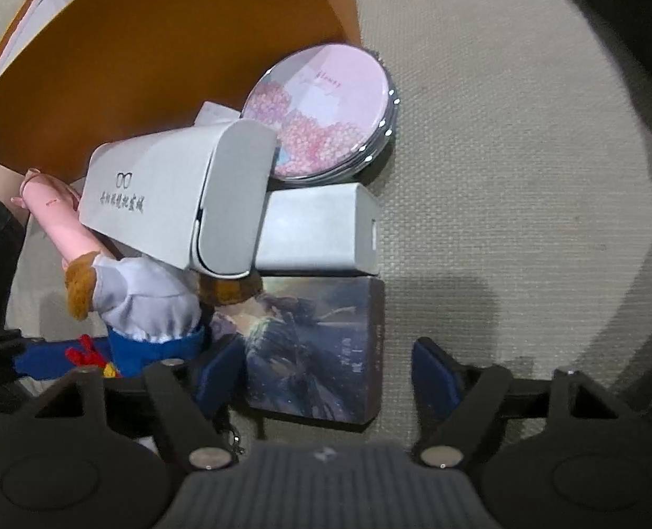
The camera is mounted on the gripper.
The dark picture box at (316, 349) lies at roughly 14cm from the camera.
From where the picture was taken, the spot at pixel (477, 164) is about 16cm away.
Relative to the camera, the grey carton at (319, 233) sits at a depth of 14cm.
In terms of distance to the camera, between the spot at pixel (101, 121) and the round pink tin at (324, 112) the larger belongs to the spot at pixel (101, 121).
The real-world distance between the round pink tin at (324, 112) and the grey carton at (319, 233) is approximately 5cm.
Taking depth into account, the spot at pixel (477, 164) and the dark picture box at (316, 349) are 10cm apart.
